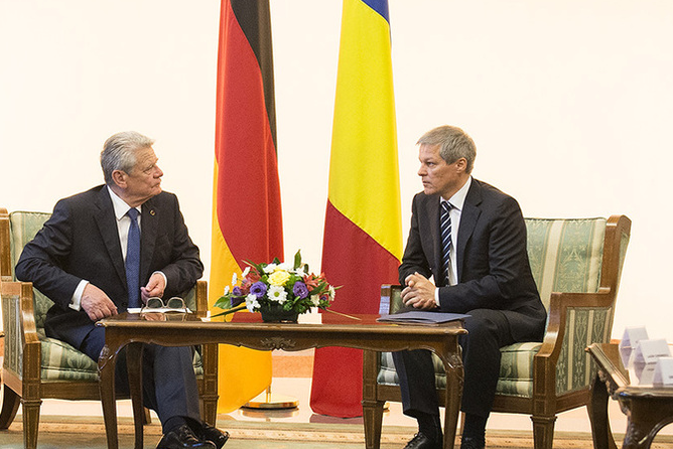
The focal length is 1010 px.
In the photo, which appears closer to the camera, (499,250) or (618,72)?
(499,250)

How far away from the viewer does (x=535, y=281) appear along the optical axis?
13.9 feet

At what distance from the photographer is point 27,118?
621cm

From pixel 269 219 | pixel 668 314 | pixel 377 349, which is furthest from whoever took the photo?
pixel 668 314

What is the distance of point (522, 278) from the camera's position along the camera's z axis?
152 inches

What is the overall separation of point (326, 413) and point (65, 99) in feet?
9.21

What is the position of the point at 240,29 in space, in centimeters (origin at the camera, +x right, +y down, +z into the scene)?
(-46, -93, 480)

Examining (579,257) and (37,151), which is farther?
(37,151)

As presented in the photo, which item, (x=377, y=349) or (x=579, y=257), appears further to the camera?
(x=579, y=257)

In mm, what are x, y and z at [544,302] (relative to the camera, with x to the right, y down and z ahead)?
(860, 323, 4206)

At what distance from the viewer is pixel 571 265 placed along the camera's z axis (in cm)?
422

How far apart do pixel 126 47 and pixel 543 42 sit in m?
2.55

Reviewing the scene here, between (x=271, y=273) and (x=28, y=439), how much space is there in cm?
125

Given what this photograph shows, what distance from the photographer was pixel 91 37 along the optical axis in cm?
622

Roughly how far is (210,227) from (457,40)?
1.89 metres

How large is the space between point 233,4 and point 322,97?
1.44 meters

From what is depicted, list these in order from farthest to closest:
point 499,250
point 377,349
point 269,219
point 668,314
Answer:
1. point 668,314
2. point 269,219
3. point 499,250
4. point 377,349

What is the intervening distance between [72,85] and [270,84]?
1.90 m

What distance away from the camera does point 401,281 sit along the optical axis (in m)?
4.04

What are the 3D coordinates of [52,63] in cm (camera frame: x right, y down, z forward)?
(-177, -100, 621)

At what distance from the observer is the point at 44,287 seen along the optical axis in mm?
3739

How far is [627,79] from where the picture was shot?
6.00m

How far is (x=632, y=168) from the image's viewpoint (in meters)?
5.98
